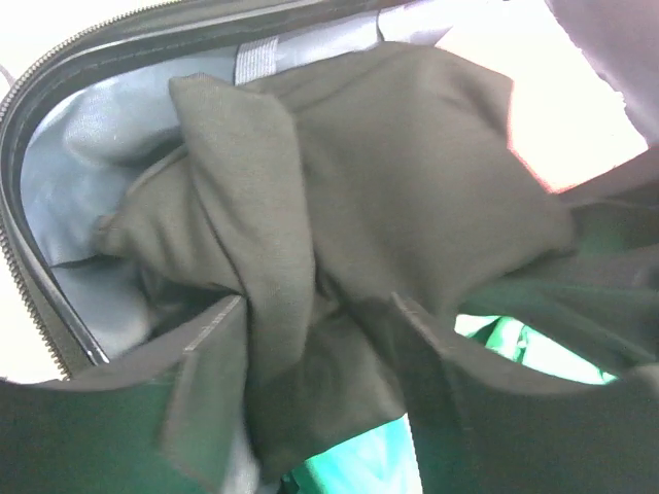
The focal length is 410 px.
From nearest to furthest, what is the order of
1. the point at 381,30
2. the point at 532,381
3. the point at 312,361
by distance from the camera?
the point at 532,381 < the point at 312,361 < the point at 381,30

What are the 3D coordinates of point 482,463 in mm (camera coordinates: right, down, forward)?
(26, 34, 65)

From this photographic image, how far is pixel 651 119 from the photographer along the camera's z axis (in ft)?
1.191

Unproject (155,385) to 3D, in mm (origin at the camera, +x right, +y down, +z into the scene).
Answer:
(-28, 23, 67)

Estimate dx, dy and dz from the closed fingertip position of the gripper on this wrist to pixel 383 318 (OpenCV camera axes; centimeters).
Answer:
(2.5, 0.8, 0.4)

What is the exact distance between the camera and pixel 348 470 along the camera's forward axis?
0.193 meters

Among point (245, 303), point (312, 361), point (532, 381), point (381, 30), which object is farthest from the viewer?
point (381, 30)

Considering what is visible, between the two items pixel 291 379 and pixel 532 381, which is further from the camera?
pixel 291 379

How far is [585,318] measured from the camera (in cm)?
14.9

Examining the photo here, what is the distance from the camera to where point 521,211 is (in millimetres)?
156

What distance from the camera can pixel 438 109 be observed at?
154 millimetres

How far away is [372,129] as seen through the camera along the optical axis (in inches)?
6.19

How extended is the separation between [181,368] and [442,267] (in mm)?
99

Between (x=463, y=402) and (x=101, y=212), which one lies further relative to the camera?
(x=101, y=212)

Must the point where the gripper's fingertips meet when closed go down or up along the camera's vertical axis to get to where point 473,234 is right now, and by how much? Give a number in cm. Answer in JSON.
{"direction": "up", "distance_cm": 2.4}

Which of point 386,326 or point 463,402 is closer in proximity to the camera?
point 463,402

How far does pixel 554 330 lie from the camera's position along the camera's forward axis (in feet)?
0.531

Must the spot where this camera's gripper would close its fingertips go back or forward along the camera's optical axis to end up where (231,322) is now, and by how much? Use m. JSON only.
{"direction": "back", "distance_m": 0.032}

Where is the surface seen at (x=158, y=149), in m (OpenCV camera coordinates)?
(-0.073, -0.045, 0.180)

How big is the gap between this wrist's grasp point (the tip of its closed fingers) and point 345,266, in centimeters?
1.7

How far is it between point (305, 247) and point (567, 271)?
0.311 ft

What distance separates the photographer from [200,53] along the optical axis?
0.580ft

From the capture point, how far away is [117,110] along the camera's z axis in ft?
0.525

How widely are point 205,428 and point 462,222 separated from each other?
0.363ft

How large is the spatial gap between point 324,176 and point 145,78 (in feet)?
0.274

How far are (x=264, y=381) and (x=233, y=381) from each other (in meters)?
0.031
